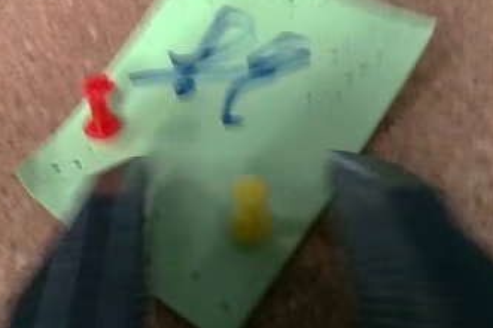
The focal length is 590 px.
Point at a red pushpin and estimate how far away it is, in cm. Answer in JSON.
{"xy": [97, 111], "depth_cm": 11.1}
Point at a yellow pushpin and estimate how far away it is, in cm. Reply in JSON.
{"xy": [250, 209], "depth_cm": 10.5}
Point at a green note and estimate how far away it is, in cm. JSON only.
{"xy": [222, 114], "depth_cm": 11.5}
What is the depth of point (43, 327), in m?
0.07
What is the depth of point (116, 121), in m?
0.12
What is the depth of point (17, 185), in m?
0.11
